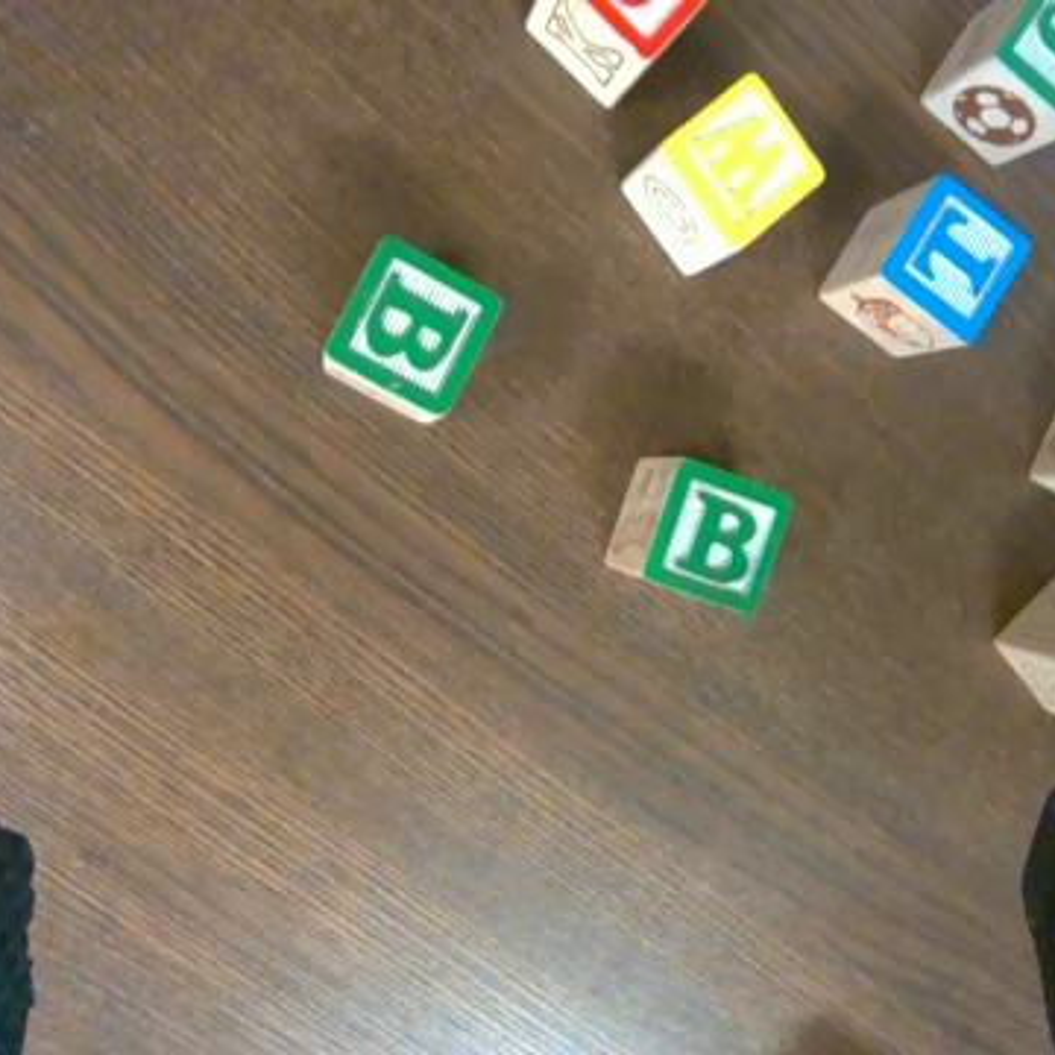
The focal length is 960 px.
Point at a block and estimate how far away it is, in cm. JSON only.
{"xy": [737, 171], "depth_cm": 21.5}
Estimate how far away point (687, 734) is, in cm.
25.4
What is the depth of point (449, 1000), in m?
0.247
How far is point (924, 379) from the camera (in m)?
0.260
